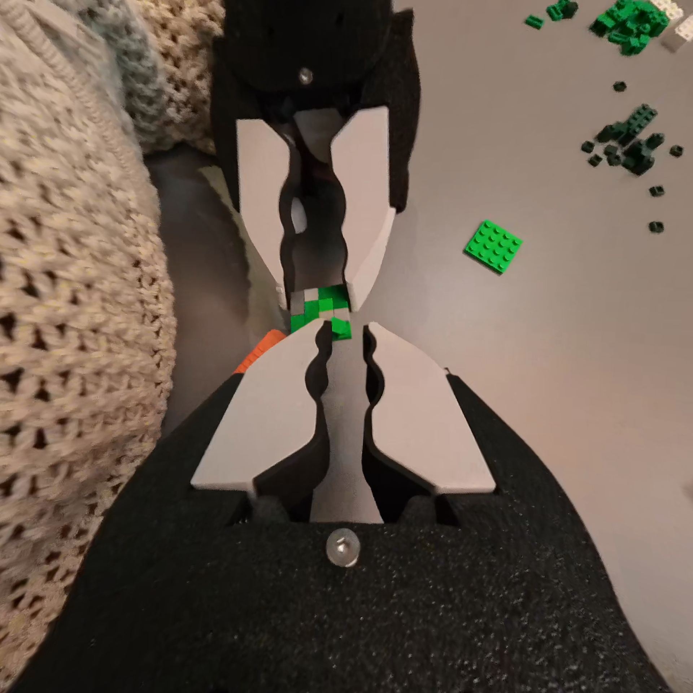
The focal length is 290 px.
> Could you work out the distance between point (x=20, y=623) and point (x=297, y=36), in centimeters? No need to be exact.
25
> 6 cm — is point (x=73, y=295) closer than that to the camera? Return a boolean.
false
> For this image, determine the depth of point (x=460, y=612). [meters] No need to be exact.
0.04
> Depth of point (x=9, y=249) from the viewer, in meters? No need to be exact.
0.07
